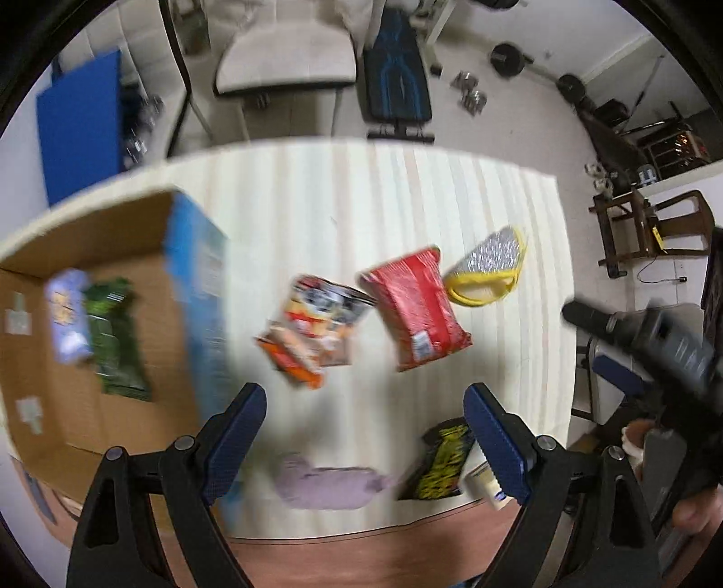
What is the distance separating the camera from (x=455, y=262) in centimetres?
28.6

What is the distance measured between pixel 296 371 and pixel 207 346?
0.079 meters

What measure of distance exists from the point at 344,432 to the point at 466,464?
16.1cm

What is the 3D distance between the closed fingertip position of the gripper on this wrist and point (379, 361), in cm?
14.0

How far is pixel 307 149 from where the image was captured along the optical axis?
0.848 feet

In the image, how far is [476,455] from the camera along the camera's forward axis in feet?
0.942

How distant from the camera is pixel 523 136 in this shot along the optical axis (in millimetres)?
1195

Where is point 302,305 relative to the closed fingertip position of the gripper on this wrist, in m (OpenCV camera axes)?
(-0.049, -0.036, 0.095)

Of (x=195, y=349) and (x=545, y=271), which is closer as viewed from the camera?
(x=195, y=349)

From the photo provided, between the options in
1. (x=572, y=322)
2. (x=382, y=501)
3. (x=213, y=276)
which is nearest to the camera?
(x=572, y=322)

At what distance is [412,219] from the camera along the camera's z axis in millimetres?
278

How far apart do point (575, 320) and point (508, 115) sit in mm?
1745

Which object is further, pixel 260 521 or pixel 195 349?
pixel 260 521

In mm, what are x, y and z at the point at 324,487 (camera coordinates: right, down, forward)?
(-37, 173, 223)

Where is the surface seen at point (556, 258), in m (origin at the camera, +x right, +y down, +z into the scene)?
(0.274, -0.069, 0.319)

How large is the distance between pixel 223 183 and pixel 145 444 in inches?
11.68

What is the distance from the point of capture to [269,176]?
0.823 ft

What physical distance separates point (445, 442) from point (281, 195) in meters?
0.301

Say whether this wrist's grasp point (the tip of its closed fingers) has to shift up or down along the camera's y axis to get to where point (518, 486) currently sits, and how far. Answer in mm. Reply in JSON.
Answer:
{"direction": "down", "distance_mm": 19}

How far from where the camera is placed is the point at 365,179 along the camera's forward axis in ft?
0.884

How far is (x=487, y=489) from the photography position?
254mm

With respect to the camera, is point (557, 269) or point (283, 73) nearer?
point (557, 269)

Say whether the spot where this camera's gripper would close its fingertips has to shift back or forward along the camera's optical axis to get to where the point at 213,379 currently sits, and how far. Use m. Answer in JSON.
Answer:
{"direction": "forward", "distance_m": 0.049}

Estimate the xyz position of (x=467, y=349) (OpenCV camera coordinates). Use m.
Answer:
(0.115, 0.047, 0.287)

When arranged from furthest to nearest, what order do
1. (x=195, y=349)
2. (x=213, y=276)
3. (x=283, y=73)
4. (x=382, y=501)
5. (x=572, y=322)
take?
(x=283, y=73)
(x=382, y=501)
(x=213, y=276)
(x=195, y=349)
(x=572, y=322)

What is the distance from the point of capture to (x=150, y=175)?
0.224 m

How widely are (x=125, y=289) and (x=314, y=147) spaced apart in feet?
0.799
